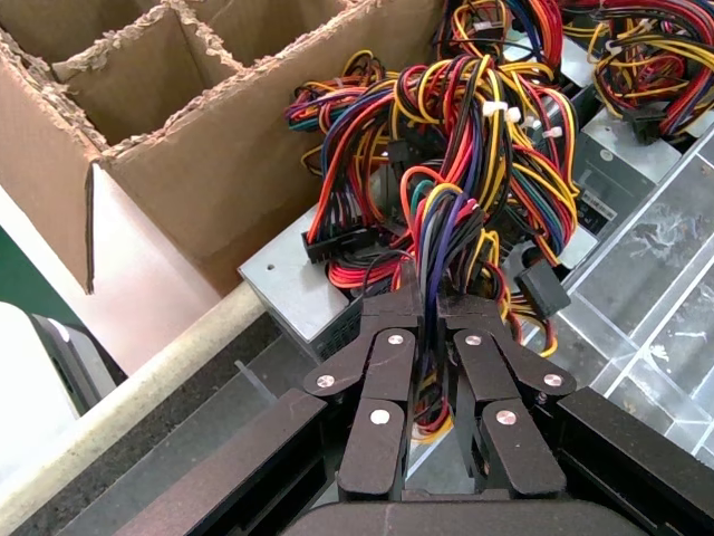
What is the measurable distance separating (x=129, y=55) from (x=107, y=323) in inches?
11.42

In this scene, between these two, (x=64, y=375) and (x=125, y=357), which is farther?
(x=64, y=375)

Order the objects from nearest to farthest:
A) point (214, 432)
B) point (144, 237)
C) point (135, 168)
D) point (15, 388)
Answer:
point (135, 168), point (214, 432), point (144, 237), point (15, 388)

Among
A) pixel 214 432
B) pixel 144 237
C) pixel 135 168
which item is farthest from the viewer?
pixel 144 237

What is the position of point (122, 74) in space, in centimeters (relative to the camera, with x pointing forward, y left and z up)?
(34.0, 15.8, 13.1)

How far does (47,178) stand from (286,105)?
152 millimetres

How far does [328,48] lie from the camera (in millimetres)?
321

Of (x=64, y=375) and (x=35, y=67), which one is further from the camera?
(x=64, y=375)

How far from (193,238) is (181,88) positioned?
0.115m

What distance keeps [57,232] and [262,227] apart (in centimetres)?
14.2

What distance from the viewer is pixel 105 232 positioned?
545mm

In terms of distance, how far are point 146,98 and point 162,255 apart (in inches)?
8.55

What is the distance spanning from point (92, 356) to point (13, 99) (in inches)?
38.19

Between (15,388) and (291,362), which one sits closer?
(291,362)

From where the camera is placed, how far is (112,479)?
0.370 m

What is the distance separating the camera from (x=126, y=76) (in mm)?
344

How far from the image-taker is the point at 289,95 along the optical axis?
326 millimetres

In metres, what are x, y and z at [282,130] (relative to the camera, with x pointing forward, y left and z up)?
(0.345, 0.051, 0.096)

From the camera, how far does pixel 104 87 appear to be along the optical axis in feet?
1.114

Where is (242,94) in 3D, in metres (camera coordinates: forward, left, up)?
(0.299, 0.068, 0.105)

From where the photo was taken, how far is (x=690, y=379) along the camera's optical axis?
0.456m

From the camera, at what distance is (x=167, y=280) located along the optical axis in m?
0.537

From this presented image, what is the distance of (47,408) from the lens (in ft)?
2.947
